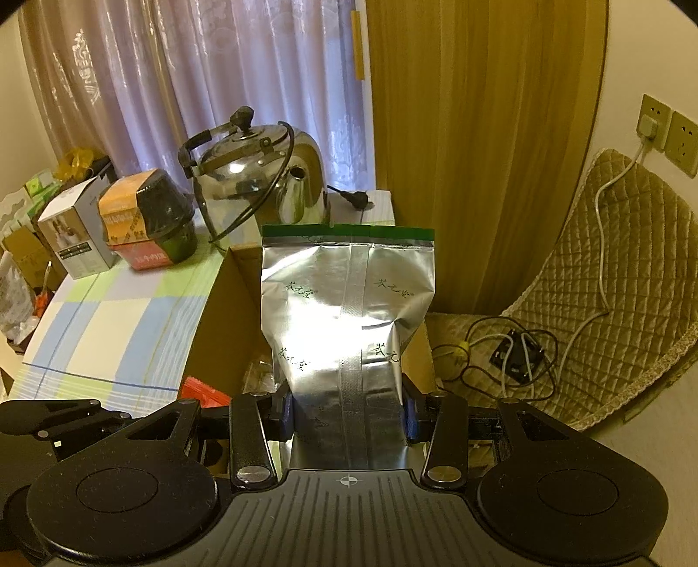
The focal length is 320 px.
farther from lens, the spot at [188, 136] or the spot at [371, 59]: The spot at [188, 136]
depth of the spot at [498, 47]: 41 cm
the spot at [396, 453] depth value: 10 cm
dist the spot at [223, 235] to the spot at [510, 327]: 71 cm
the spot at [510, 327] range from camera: 78 cm
